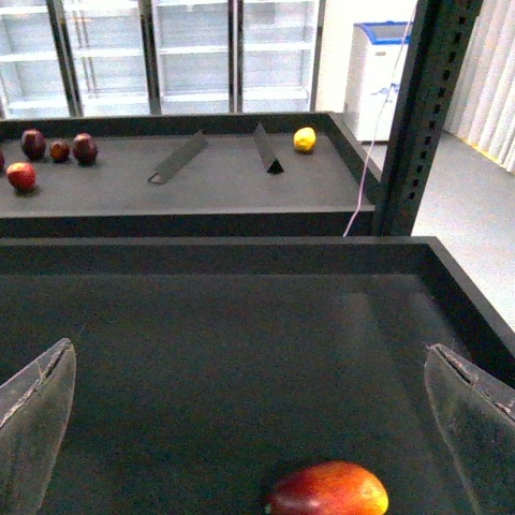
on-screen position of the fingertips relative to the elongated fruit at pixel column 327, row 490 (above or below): Above
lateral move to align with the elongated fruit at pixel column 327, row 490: Right 10 cm
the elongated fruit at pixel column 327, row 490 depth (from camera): 42 cm
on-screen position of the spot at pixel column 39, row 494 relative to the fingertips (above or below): Below
